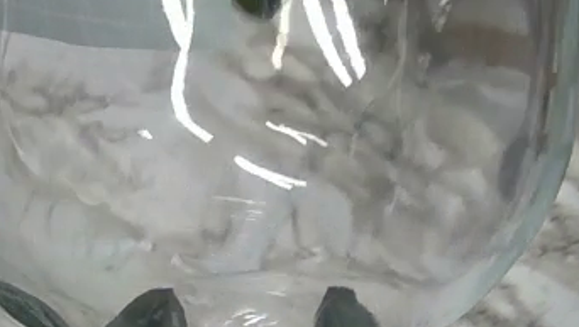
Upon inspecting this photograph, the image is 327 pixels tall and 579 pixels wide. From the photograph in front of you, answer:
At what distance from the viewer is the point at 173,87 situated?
0.13m

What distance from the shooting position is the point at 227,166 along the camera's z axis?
0.13 m

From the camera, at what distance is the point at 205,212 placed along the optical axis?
0.13 m

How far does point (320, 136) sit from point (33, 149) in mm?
51

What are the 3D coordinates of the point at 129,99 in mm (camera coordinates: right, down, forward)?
(-28, -11, 131)

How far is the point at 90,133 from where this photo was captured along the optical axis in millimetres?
131

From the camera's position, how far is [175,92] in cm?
13.1

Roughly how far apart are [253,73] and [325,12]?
0.02 metres

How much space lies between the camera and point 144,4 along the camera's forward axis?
12.9 centimetres

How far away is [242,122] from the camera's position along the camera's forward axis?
5.17 inches

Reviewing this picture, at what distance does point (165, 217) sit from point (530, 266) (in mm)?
301

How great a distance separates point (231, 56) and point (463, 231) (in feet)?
0.17

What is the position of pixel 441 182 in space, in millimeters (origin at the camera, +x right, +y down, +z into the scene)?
(27, 4, 132)

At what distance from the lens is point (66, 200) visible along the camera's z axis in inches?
5.14

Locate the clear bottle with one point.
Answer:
(222,77)
